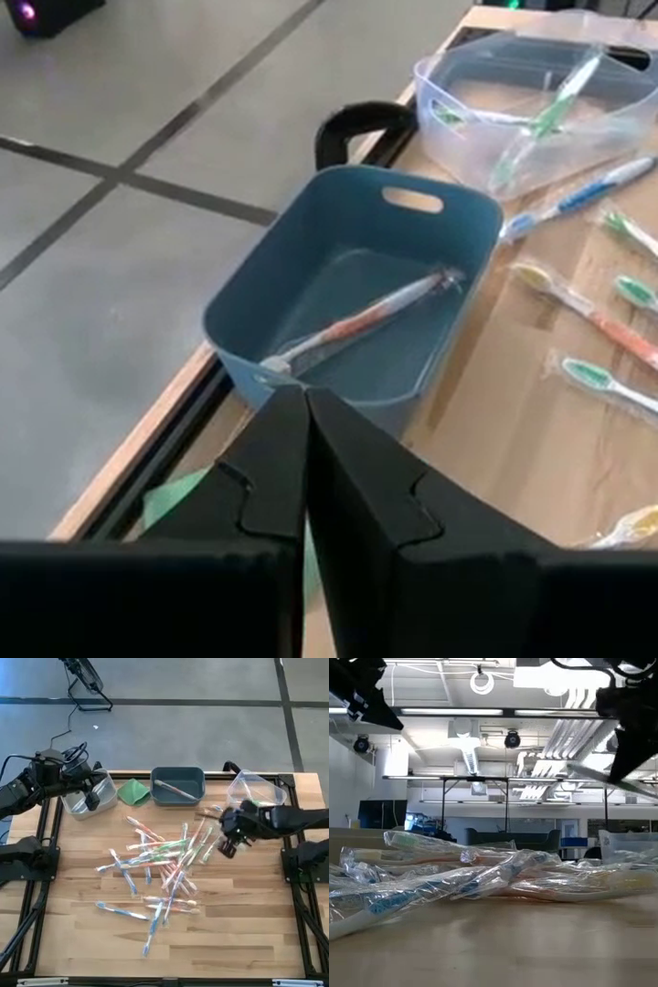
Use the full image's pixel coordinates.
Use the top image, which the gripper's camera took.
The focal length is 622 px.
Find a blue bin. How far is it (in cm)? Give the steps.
Position in the image: (360, 295)
Edges: (255, 245), (448, 339)
Span in the image = sqrt((448 - 255)**2 + (339 - 245)**2) = 215 px
Actual span ~ 15.3 cm
Distance from the camera = focal length * actual span / span in the image = 622 * 15.3 / 215 = 44.3 cm
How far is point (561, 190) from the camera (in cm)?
54.0
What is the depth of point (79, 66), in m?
2.86
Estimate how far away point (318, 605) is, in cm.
34.0
